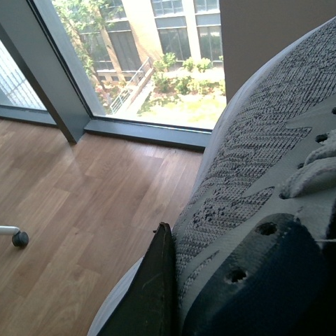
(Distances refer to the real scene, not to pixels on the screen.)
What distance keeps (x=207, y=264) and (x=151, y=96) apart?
1.183 metres

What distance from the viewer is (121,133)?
131.7 cm

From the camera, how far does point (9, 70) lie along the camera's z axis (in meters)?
1.551

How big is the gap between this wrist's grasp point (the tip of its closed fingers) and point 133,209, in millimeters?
940

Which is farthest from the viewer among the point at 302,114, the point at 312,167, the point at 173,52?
the point at 173,52

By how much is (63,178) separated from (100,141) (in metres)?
0.258

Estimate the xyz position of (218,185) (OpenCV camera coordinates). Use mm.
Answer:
(17, 6, 98)

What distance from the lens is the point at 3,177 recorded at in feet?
4.388

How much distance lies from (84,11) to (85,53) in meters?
0.193

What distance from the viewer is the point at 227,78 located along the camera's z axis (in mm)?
531

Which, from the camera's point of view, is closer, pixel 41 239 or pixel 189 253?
pixel 189 253

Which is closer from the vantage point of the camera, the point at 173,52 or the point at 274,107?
the point at 274,107

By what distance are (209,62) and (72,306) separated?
2.968ft

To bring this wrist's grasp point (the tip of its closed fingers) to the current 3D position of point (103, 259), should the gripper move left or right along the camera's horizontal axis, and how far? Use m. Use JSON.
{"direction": "left", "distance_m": 0.213}

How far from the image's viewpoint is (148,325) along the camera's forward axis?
57 millimetres

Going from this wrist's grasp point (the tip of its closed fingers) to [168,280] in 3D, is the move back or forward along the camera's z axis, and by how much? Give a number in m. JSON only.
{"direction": "back", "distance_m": 0.031}

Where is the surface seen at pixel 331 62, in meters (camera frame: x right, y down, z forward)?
(0.065, -0.042, 0.116)

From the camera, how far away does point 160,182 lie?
1086 millimetres

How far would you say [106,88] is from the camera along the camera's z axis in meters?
1.281

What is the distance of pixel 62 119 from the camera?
1271mm

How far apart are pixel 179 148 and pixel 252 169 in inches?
43.40

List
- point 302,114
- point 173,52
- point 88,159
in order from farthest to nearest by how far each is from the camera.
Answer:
1. point 88,159
2. point 173,52
3. point 302,114

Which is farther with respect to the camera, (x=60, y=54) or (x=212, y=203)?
(x=60, y=54)

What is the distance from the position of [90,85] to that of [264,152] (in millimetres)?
1335

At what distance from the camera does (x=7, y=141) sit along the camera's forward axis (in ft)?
5.120

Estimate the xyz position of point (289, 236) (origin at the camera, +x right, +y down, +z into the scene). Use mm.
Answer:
(25, 14, 60)

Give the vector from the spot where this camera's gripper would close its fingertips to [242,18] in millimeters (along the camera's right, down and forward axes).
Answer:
(110, -249, 331)
